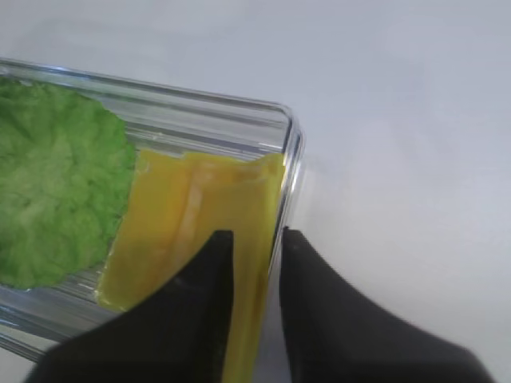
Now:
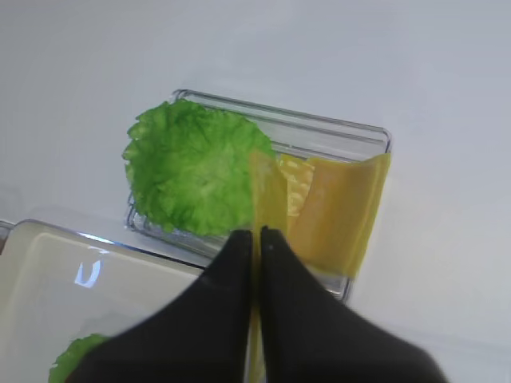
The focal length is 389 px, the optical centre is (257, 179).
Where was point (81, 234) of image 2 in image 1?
out of view
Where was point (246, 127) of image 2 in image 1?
[85, 107]
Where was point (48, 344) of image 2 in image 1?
out of view
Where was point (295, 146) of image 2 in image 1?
[175, 132]
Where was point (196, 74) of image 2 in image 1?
[36, 30]
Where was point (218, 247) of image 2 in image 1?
[57, 302]
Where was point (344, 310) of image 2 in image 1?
on the gripper
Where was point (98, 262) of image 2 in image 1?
out of view
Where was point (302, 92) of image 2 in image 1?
[184, 48]
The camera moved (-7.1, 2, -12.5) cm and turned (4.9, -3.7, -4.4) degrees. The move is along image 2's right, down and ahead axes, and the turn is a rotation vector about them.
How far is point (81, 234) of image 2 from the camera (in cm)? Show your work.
Match in image 1: out of view, so can't triangulate
Depth ≈ 42.7 cm
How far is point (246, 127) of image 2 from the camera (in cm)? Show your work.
Match in image 1: (85, 107)
Lens distortion: small
With the camera's turn undone = (85, 107) rotated by (-4.9, 3.7, 4.4) degrees = (121, 131)
Parallax in x = 121 − 246 = -125 px
Pixels from centre = 121 − 257 = -136 px
Depth = (focal length × move right − pixels from centre × move ahead) / parallax = (389 × (-7.1) − (-136) × (-12.5)) / (-125) = (-2761.9 − 1700) / (-125) = -4461.9 / (-125) = 35.7 cm
